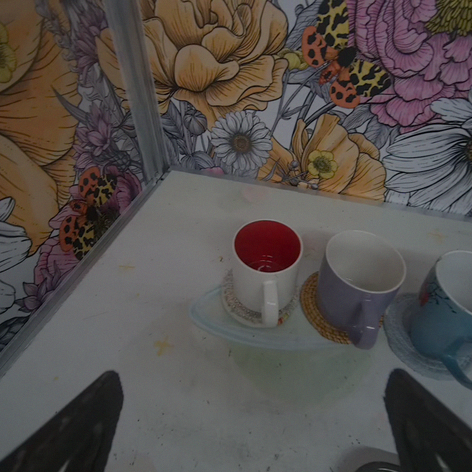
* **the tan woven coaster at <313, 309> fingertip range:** 10.9 inches
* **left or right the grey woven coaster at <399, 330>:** right
